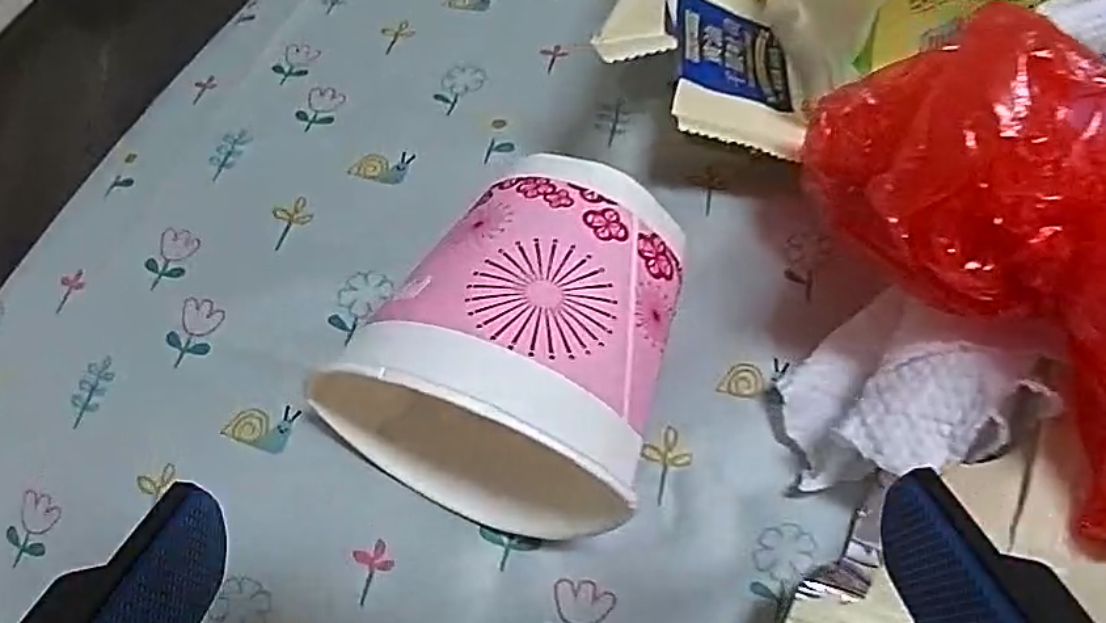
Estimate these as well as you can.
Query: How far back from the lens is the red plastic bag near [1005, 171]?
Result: It's about 14.6 cm away.
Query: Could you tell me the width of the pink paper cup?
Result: Best guess: 9.5 cm.
